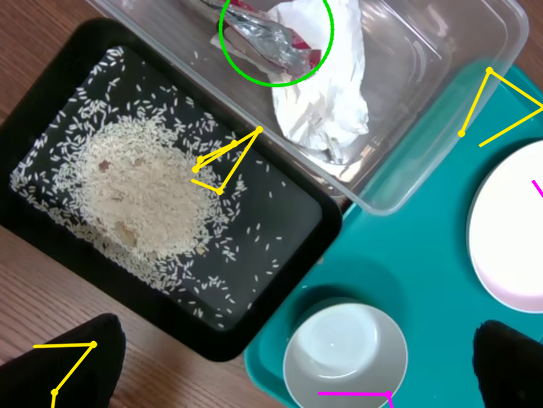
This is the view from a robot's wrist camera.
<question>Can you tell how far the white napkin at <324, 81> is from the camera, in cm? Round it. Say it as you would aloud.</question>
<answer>Thirty-one centimetres.</answer>
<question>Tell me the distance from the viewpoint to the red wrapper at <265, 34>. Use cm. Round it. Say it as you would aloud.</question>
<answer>Twenty-seven centimetres.</answer>
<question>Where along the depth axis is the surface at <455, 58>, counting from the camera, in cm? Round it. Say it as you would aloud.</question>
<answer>Thirty-four centimetres.</answer>
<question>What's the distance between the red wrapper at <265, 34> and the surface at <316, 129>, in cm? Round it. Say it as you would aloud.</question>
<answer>Nine centimetres.</answer>
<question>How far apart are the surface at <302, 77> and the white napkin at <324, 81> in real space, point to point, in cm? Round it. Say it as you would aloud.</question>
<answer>Two centimetres.</answer>
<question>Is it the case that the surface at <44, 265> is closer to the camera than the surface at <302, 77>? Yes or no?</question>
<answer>No.</answer>
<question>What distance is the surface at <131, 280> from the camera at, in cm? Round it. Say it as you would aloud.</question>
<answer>Thirty-six centimetres.</answer>
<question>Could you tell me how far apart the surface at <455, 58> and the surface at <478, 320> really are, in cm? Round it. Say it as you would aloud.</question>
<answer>Twenty-eight centimetres.</answer>
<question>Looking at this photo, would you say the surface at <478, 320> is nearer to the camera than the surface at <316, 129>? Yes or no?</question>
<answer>No.</answer>
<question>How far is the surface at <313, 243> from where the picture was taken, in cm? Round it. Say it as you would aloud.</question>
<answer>Thirty-seven centimetres.</answer>
